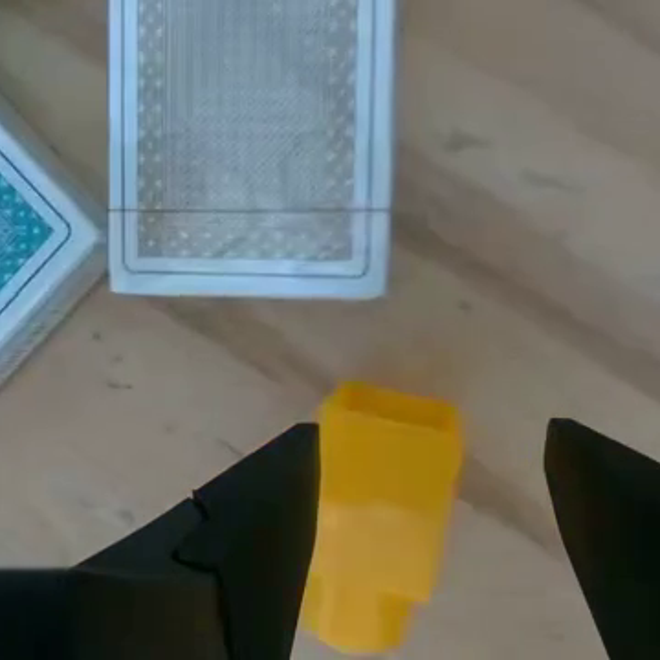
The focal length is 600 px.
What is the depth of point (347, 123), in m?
0.13
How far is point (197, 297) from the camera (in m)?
0.16
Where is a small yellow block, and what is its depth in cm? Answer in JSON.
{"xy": [380, 514], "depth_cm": 12.6}
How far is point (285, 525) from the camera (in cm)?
8.0
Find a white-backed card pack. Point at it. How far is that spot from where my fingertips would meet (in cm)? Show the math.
Where the fingertips would meet: at (430, 440), depth: about 11.0 cm
White-backed card pack: at (248, 149), depth: about 13.4 cm
Forward = object depth - fingertip depth = 13.4 - 11.0 = 2.4 cm
Right of the fingertips: about -3.9 cm
Down from the fingertips: about -6.1 cm
Distance = sqrt(forward^2 + right^2 + down^2) = sqrt(2.4^2 + (-3.9)^2 + (-6.1)^2) = 7.6 cm
